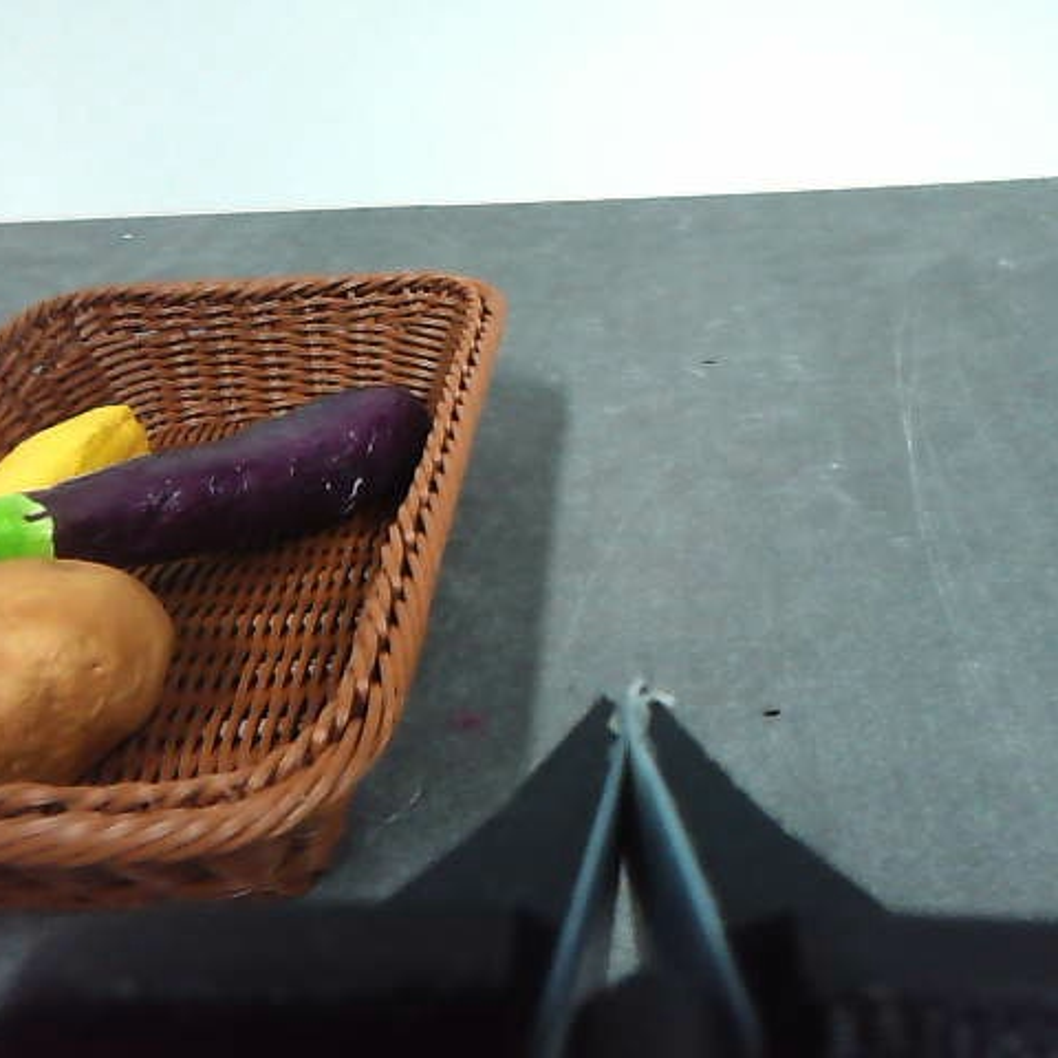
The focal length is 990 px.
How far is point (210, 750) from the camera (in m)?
0.272
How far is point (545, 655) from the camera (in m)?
0.314
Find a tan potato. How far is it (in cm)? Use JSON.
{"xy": [45, 651], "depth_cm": 23.3}
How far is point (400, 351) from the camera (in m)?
0.417
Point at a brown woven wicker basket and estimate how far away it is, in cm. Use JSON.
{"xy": [221, 803], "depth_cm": 19.5}
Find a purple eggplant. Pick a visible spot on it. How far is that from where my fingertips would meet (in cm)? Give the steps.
Where the fingertips would meet: at (638, 717), depth ≈ 13.4 cm
Purple eggplant: at (300, 472), depth ≈ 31.9 cm
Forward = object depth - fingertip depth = 31.9 - 13.4 = 18.5 cm
Right of the fingertips ≈ -10.8 cm
Down from the fingertips ≈ -4.3 cm
Distance = sqrt(forward^2 + right^2 + down^2) = sqrt(18.5^2 + (-10.8)^2 + (-4.3)^2) = 21.8 cm
